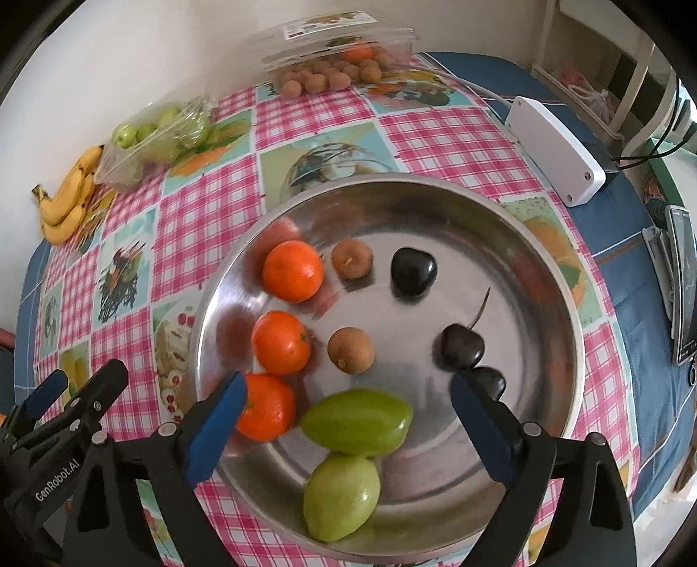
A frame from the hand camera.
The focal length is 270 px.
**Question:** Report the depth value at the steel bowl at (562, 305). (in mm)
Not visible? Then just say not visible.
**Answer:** About 121 mm.

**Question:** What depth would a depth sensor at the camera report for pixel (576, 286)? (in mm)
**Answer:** Estimated at 150 mm.

